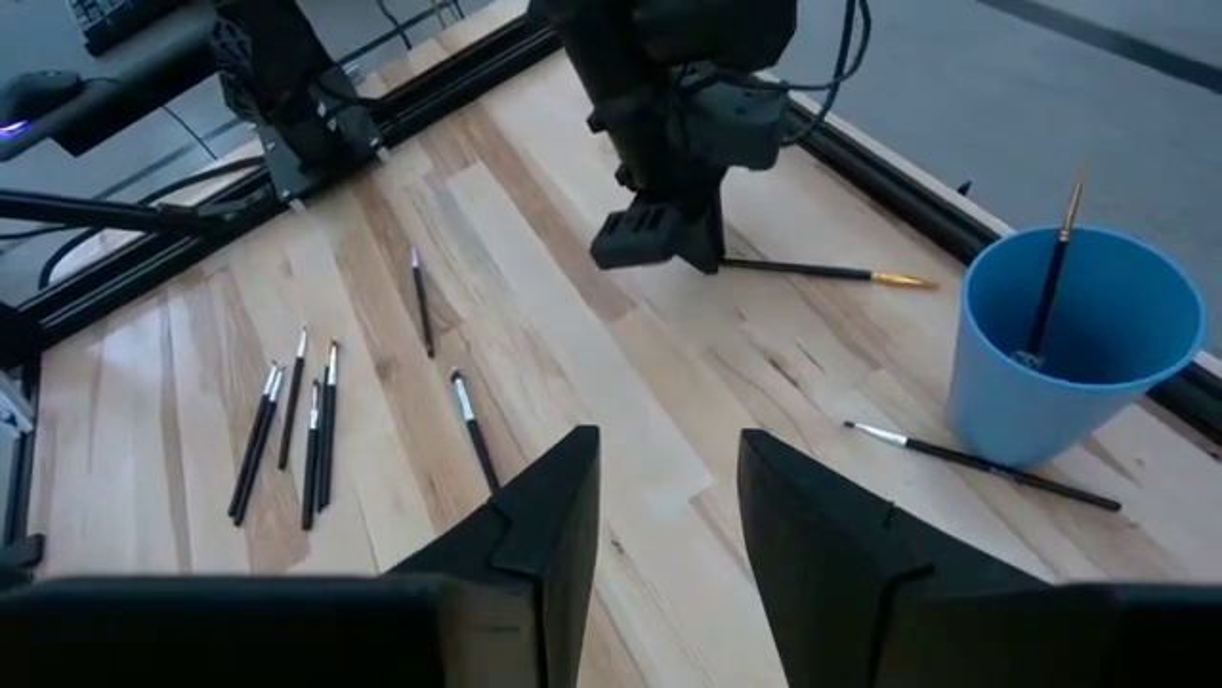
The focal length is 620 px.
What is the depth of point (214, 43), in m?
0.55
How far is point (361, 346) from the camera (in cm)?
53.1
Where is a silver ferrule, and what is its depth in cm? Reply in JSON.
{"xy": [461, 383], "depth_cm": 47.9}
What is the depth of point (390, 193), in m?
0.64
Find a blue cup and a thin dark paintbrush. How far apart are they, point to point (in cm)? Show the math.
Blue cup: pixel (1127, 322), depth: about 28.2 cm
Thin dark paintbrush: pixel (892, 438), depth: about 37.2 cm
Gap in the image plane: about 9.5 cm
Depth gap = 37.2 - 28.2 = 9.0 cm
Total distance = sqrt(gap in the image plane^2 + depth gap^2) = sqrt(9.5^2 + 9.0^2) = 13.1 cm
